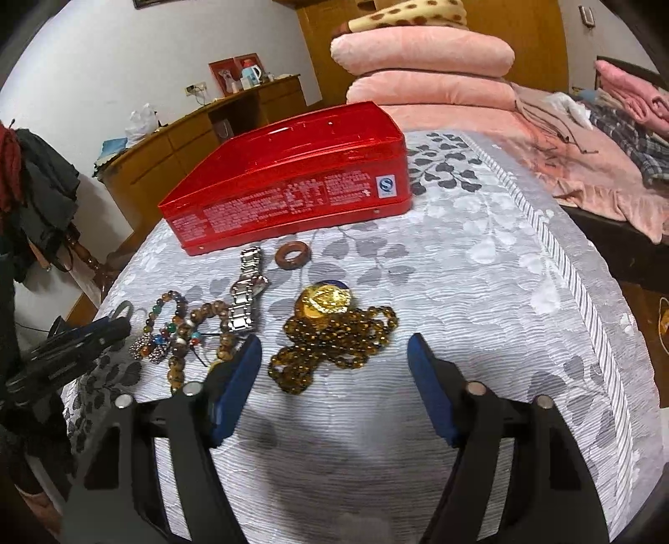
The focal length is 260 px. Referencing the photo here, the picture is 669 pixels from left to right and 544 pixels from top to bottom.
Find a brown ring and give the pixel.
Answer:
(293, 255)

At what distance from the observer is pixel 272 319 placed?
6.70 inches

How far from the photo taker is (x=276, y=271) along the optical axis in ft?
0.669

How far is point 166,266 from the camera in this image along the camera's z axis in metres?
0.258

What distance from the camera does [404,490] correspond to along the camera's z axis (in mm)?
81

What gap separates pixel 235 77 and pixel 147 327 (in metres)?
2.845

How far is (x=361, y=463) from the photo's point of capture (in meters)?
0.096

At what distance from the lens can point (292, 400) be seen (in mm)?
127

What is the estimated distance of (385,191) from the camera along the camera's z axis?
20.1cm

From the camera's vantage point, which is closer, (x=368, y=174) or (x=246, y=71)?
(x=368, y=174)

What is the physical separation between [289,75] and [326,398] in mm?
2965

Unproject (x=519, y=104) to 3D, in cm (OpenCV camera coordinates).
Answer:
(62.2, -57.6, 55.2)

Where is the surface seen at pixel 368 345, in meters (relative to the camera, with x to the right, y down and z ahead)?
(0.018, 0.038, 0.136)

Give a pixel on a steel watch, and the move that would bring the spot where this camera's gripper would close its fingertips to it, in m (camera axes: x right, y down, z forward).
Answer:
[249, 293], offset (-0.062, -0.023, 0.048)

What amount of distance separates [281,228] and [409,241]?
0.373 ft

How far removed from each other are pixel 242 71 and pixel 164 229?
2.314 metres

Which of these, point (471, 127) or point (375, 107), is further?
point (471, 127)

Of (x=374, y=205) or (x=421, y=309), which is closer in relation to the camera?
(x=421, y=309)

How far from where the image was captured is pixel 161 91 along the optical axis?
1.324m

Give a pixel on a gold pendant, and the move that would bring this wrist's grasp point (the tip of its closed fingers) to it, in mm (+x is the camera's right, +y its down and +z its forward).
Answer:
(329, 300), offset (-5, -21, 30)
